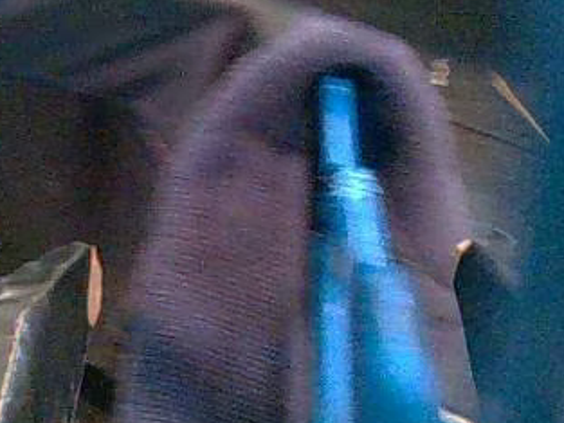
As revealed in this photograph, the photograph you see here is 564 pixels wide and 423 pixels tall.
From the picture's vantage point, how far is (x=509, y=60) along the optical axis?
7.5cm

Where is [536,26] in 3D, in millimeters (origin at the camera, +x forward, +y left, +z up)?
(72, -24, 18)

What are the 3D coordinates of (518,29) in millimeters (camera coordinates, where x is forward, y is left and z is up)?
(74, -23, 18)

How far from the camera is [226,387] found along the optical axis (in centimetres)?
12.4

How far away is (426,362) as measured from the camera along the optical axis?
0.097 m

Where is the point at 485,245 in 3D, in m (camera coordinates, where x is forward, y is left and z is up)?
(0.098, -0.026, -0.004)

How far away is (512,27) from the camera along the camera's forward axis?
74 millimetres

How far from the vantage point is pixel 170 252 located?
123 millimetres

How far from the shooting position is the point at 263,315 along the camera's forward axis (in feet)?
0.433

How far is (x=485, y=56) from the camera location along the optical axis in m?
0.078

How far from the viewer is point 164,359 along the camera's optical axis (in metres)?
0.103

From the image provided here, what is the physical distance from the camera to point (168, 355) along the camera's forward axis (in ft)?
0.340
